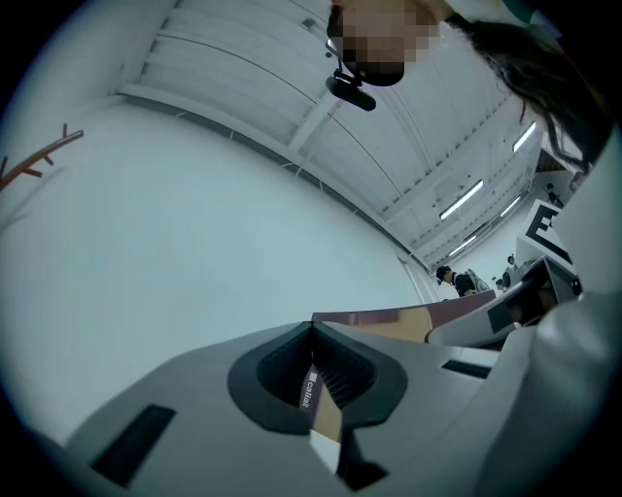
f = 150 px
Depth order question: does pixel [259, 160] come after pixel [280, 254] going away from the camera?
yes
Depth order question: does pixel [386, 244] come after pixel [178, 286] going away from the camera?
yes
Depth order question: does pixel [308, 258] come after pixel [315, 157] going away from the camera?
no
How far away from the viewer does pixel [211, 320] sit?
34.3 cm
